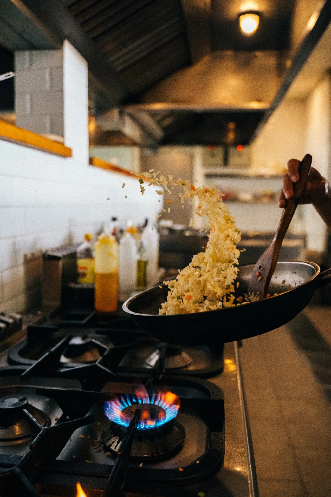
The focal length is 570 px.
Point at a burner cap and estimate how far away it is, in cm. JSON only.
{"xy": [147, 440], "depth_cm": 97.4}
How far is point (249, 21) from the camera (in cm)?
227.4
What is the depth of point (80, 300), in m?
1.723
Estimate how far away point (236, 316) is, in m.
1.009
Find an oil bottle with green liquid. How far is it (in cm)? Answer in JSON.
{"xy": [141, 265], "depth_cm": 189.0}
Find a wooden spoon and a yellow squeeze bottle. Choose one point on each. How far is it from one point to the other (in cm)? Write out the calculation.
Wooden spoon: pixel (275, 244), depth: about 114.2 cm
Yellow squeeze bottle: pixel (106, 273), depth: about 163.8 cm
Gap across the image: about 39.6 cm
Depth gap = 163.8 - 114.2 = 49.6 cm
Distance = sqrt(gap across the image^2 + depth gap^2) = sqrt(39.6^2 + 49.6^2) = 63.5 cm
